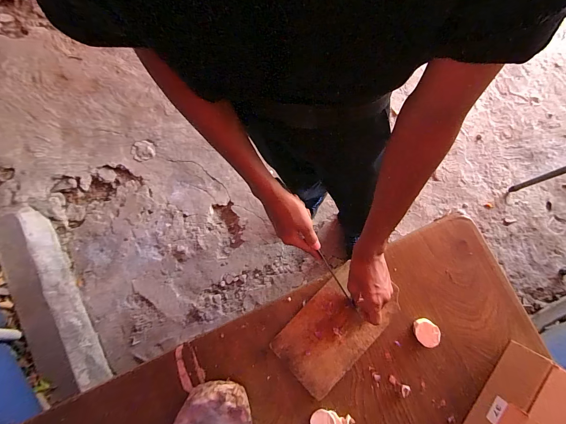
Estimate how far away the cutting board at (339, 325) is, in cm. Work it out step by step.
Opposite edges: (393, 304), (310, 395)
Actual span ≈ 23.2 cm
Span in the image = √((393 - 310)² + (395 - 304)²) = 123 px
Focal length ≈ 290 px
Depth = focal length × actual span / span in the image = 290 × 23.2 / 123 = 54.7 cm
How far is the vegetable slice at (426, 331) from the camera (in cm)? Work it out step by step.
Opposite edges: (427, 318), (427, 348)
Actual span ≈ 5.5 cm
Span in the image = 348 - 318 = 30 px
Depth = focal length × actual span / span in the image = 290 × 5.5 / 30 = 53.2 cm
